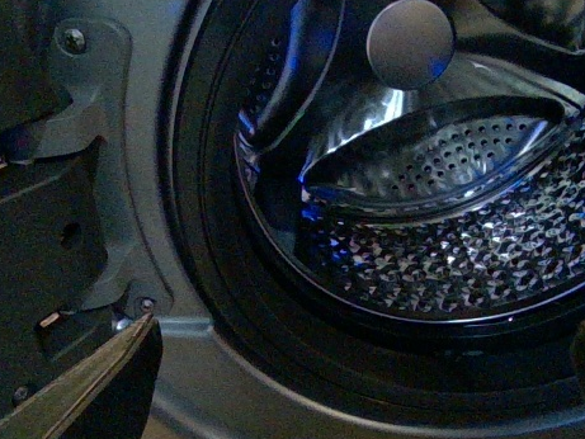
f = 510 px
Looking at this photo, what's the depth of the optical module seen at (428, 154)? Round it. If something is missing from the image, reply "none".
none
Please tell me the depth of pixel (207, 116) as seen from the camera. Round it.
24 cm
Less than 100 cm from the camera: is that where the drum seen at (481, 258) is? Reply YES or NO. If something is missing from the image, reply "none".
YES
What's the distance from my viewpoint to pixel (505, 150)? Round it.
65 cm
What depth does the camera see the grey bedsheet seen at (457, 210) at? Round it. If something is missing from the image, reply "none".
none
